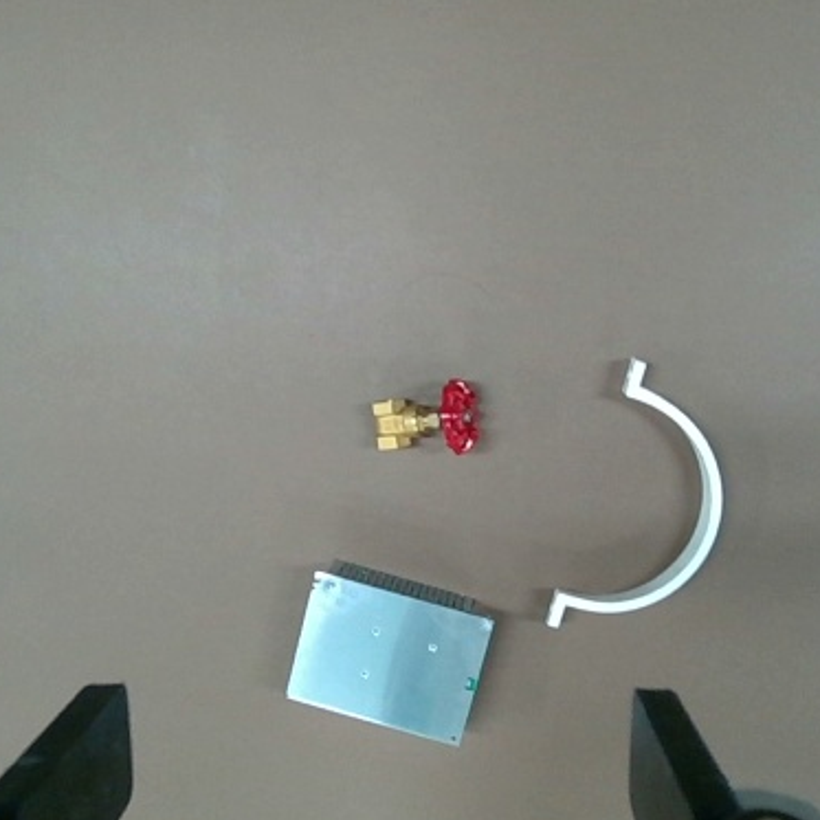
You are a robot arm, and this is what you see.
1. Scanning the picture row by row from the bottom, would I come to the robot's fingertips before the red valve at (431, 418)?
Yep
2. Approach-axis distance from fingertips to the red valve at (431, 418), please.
43.9 cm
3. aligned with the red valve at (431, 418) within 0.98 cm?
Nope
